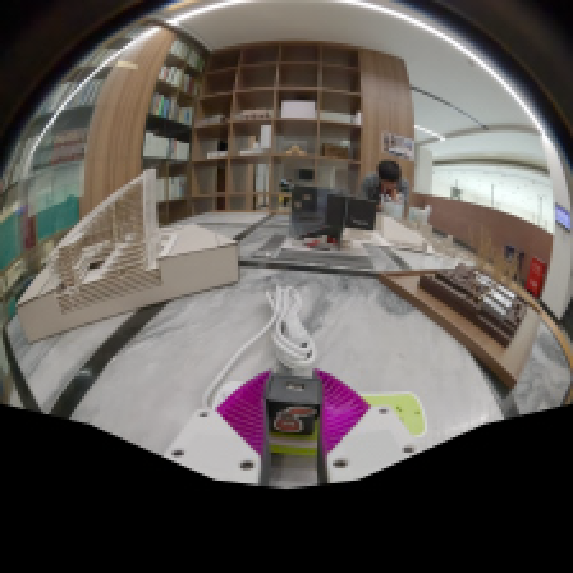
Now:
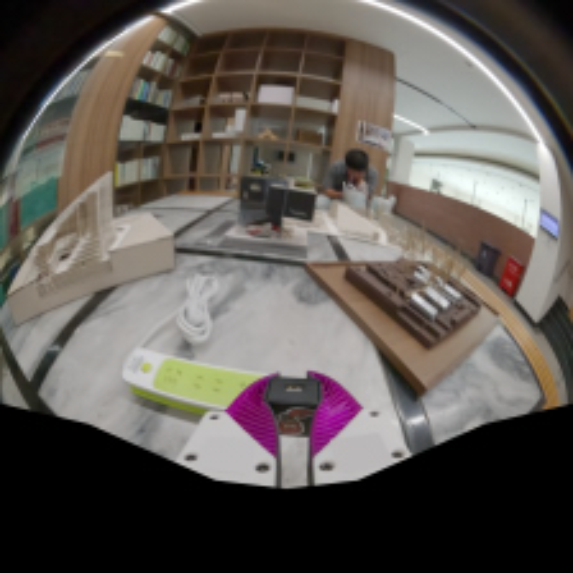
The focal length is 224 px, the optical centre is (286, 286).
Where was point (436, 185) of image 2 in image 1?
[456, 192]
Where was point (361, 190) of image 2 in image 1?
[398, 201]
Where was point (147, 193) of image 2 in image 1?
[175, 212]
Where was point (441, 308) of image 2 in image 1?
[506, 308]
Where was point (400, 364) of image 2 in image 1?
[493, 363]
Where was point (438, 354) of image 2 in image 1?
[512, 351]
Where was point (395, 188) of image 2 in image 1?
[418, 198]
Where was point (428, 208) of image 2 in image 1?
[452, 217]
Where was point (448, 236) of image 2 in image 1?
[474, 244]
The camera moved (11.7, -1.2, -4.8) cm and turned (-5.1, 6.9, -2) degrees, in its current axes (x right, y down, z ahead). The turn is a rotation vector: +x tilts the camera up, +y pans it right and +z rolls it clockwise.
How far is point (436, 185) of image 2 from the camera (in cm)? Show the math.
Same point in image 1: (456, 192)
Lens distortion: too large to triangulate
Estimated depth ≈ 536.7 cm
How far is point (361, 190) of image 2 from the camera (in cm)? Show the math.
Same point in image 1: (398, 201)
Lens distortion: too large to triangulate
Estimated depth ≈ 157.8 cm
